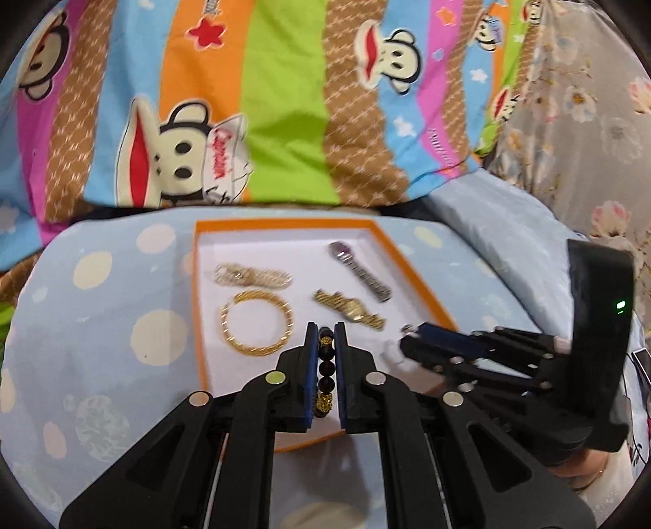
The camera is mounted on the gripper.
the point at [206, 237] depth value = 0.230 metres.
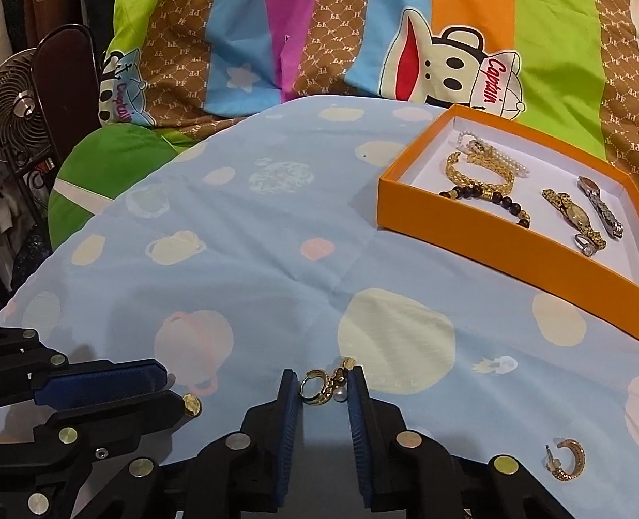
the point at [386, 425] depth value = 0.083 metres.
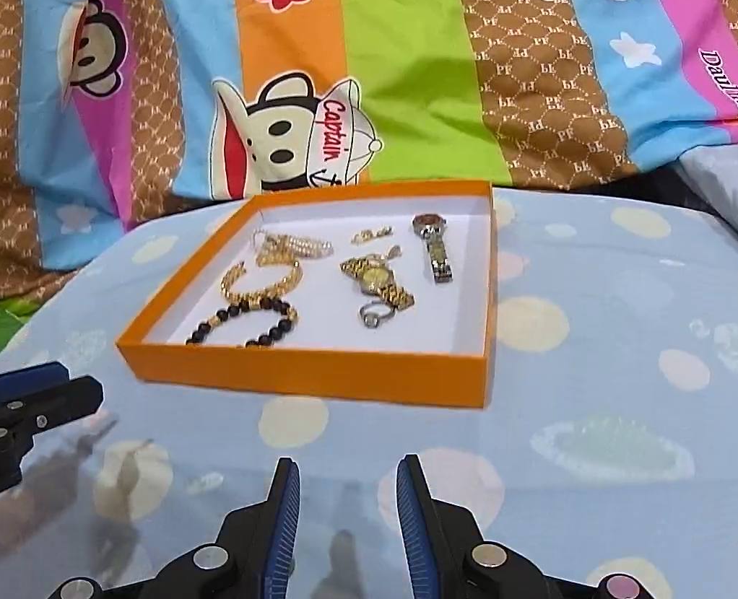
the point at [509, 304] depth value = 0.252 metres.
